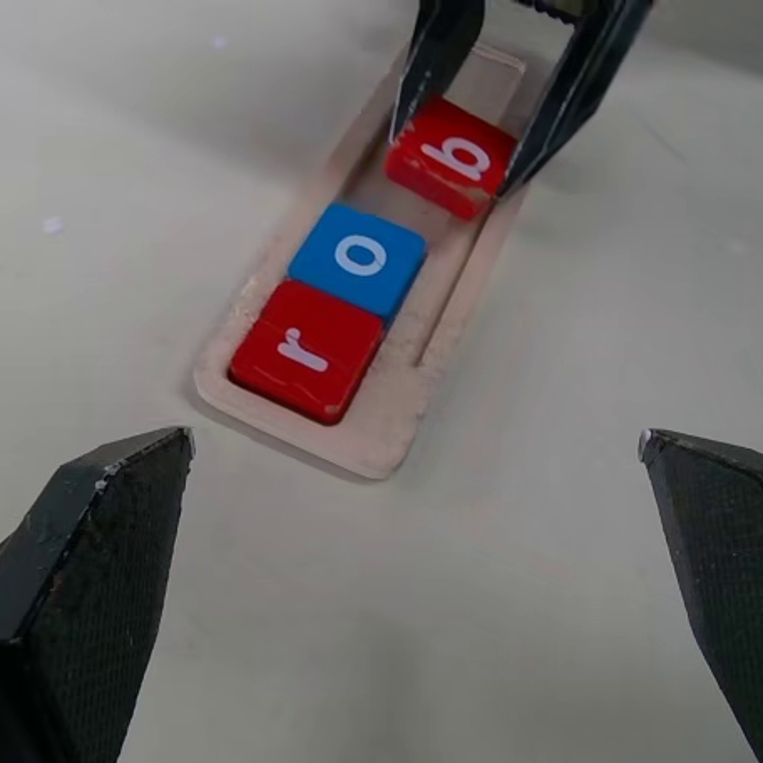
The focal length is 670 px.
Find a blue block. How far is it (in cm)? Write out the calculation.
Position in the image: (360, 258)
Endpoints: (309, 236), (411, 281)
Span in pixels = √((411 - 309)² + (281 - 236)²) = 111 px
Physical span ≈ 3.1 cm
Depth = focal length × physical span / span in pixels = 670 × 3.1 / 111 = 18.7 cm
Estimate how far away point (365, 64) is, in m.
0.230
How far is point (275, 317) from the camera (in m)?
0.174
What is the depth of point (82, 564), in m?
0.066
